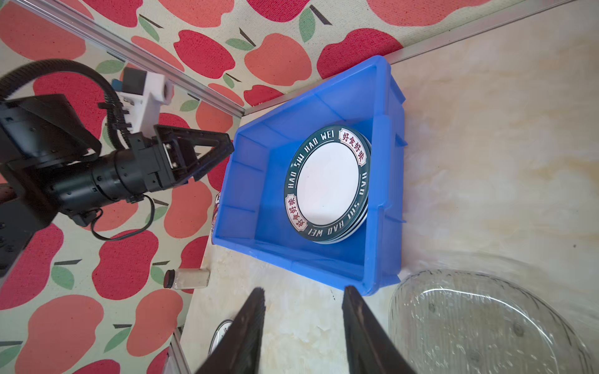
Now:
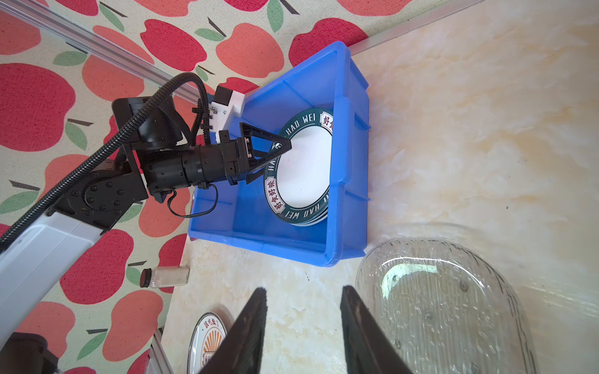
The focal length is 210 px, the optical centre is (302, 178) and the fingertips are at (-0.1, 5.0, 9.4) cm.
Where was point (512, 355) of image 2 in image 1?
out of view
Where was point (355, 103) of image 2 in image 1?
[395, 121]
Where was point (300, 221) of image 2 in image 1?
[324, 239]
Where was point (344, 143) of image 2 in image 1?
[385, 165]
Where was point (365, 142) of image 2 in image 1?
[400, 160]
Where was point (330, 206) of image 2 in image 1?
[368, 231]
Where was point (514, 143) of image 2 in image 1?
[584, 173]
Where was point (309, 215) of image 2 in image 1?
[334, 232]
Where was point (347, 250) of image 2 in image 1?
[384, 277]
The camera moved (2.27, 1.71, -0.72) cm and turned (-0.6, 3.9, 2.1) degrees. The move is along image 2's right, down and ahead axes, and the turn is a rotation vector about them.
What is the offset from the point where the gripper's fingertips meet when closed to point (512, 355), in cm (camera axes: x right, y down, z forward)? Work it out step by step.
Same point in image 1: out of view, so can't triangulate
Depth ≈ 17.2 cm
Right of the camera ≈ 17.2 cm
Down from the camera ≈ 13.6 cm
From the fingertips = (right, down, depth) − fingertips = (17.2, 13.6, 17.2) − (-0.1, 5.0, 9.4) = (17.3, 8.6, 7.8) cm
Between the fingers? no
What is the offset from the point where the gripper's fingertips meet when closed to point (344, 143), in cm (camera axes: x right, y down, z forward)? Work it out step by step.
Same point in image 1: (385, 165)
Lens distortion: small
With the camera's turn undone = (385, 165) rotated by (0.6, -3.9, -2.1) degrees = (368, 160)
Parallax in x = 368 − 344 = 24 px
Pixels from centre = 368 − 302 = 66 px
Depth = (focal length × move right − pixels from centre × move ahead) ÷ parallax = (210 × 2.27 − 66 × (-0.72)) ÷ 24 = (476.7 − (-47.52)) ÷ 24 = 524.22 ÷ 24 = 21.8 cm
Right of the camera = (x − centre x) × depth ÷ focal length = (344 − 302) × 21.8 ÷ 210 = 4.4 cm
Down from the camera = (y − centre y) × depth ÷ focal length = (143 − 178) × 21.8 ÷ 210 = -3.6 cm
From the fingertips = (right, down, depth) − fingertips = (4.4, -3.6, 21.8) − (-0.1, 5.0, 9.4) = (4.5, -8.6, 12.4) cm
Between the fingers? no
